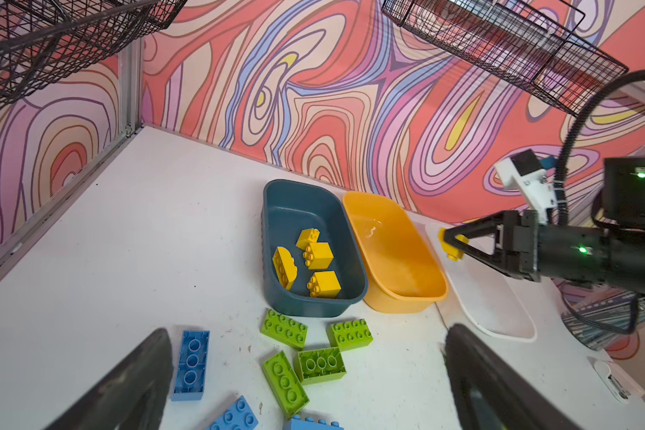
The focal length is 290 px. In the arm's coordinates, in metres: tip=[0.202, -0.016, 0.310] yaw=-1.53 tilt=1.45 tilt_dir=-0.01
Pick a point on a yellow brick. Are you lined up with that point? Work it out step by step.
Yellow brick: pixel (318, 256)
Going straight down, the gripper lands: below the image
Gap right in the image ≈ 0.135 m
Gap up in the image ≈ 0.297 m
Image right, in the arm's axes = (cos(yaw), sin(yaw)) = (cos(-1.53), sin(-1.53)) = (0.041, -0.999)
Image up, in the arm's axes = (-sin(yaw), cos(yaw)) = (0.999, 0.041)
Move = gap right × image right + gap up × image up = 0.135 × (0.041, -0.999) + 0.297 × (0.999, 0.041) = (0.302, -0.123) m
New position = tip + move = (0.202, -0.016) + (0.302, -0.123) = (0.504, -0.139) m
Distance to move = √(0.302² + (-0.123)²) = 0.326 m
Lined up (within 0.02 m)? 0.326 ≥ 0.02, so no
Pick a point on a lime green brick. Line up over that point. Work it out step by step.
Lime green brick: pixel (286, 387)
Going straight down, the gripper lands: below the image
Gap right in the image ≈ 0.096 m
Gap up in the image ≈ 0.112 m
Image right, in the arm's axes = (cos(yaw), sin(yaw)) = (cos(-1.53), sin(-1.53)) = (0.041, -0.999)
Image up, in the arm's axes = (-sin(yaw), cos(yaw)) = (0.999, 0.041)
Move = gap right × image right + gap up × image up = 0.096 × (0.041, -0.999) + 0.112 × (0.999, 0.041) = (0.116, -0.091) m
New position = tip + move = (0.202, -0.016) + (0.116, -0.091) = (0.318, -0.107) m
Distance to move = √(0.116² + (-0.091)²) = 0.147 m
Already lined up (within 0.02 m)? 0.147 ≥ 0.02, so no
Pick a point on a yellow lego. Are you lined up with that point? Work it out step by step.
Yellow lego: pixel (324, 285)
Going straight down, the gripper lands: below the image
Gap right in the image ≈ 0.142 m
Gap up in the image ≈ 0.244 m
Image right, in the arm's axes = (cos(yaw), sin(yaw)) = (cos(-1.53), sin(-1.53)) = (0.041, -0.999)
Image up, in the arm's axes = (-sin(yaw), cos(yaw)) = (0.999, 0.041)
Move = gap right × image right + gap up × image up = 0.142 × (0.041, -0.999) + 0.244 × (0.999, 0.041) = (0.250, -0.132) m
New position = tip + move = (0.202, -0.016) + (0.250, -0.132) = (0.452, -0.148) m
Distance to move = √(0.250² + (-0.132)²) = 0.283 m
Lined up (within 0.02 m)? 0.283 ≥ 0.02, so no
